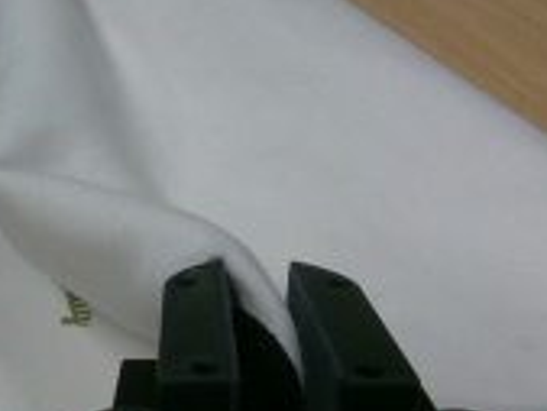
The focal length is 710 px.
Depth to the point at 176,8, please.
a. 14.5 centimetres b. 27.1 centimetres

b

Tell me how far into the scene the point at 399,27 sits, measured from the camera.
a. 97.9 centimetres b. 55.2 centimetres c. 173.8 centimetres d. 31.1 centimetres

d

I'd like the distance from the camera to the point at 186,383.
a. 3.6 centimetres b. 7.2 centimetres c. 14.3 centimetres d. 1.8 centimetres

b

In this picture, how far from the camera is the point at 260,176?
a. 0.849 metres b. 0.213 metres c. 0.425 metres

b

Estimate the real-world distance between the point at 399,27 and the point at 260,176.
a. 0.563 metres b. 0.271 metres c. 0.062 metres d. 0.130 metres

d

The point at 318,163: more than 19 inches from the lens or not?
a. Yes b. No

b

